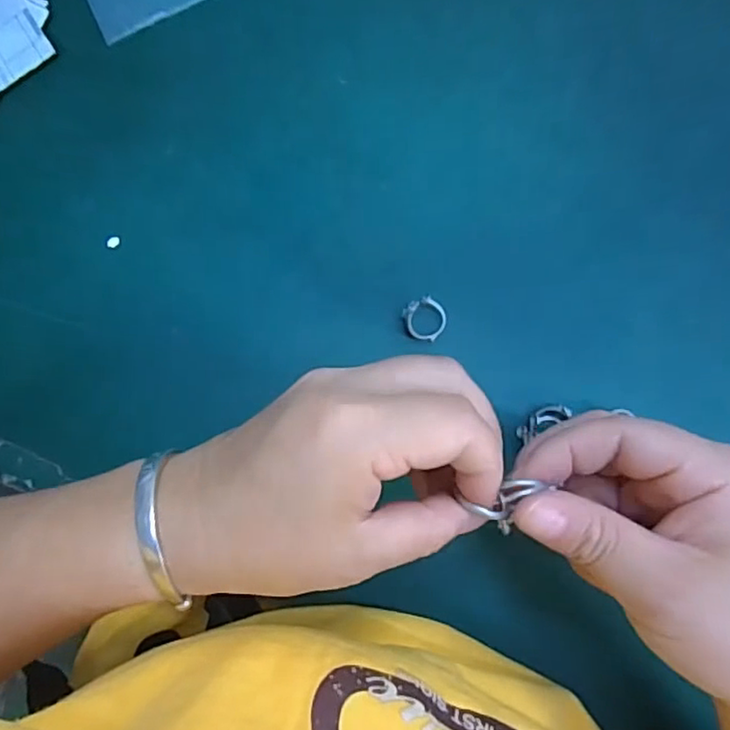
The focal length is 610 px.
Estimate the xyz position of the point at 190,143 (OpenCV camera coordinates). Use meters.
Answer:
(-0.098, -0.123, 0.336)

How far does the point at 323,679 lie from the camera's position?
0.619 feet

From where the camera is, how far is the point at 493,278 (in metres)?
0.330

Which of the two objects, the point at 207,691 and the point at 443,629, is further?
the point at 443,629

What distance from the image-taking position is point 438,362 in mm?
208

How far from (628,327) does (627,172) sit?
8.6cm

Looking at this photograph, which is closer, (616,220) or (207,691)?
(207,691)

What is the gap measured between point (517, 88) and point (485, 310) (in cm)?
12.8

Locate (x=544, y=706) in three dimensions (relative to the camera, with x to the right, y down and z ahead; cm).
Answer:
(7.9, 15.1, 27.0)

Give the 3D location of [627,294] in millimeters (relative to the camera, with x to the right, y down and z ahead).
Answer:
(139, -37, 333)

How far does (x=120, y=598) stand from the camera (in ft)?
0.624

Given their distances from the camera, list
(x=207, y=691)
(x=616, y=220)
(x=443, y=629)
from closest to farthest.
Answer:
(x=207, y=691) → (x=443, y=629) → (x=616, y=220)

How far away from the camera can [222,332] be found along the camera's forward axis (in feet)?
1.061

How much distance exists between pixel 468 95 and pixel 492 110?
1.6 cm

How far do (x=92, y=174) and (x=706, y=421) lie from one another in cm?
35.5

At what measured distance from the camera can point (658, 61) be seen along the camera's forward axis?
0.348 metres

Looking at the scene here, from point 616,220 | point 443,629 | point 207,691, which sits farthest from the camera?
point 616,220

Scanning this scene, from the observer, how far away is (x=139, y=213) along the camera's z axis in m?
0.331

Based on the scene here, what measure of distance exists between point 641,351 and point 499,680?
0.178 meters

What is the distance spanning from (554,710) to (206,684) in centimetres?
17.9

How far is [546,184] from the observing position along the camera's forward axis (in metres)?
0.339

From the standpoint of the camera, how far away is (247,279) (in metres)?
0.329

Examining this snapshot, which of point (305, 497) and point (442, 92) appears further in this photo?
point (442, 92)
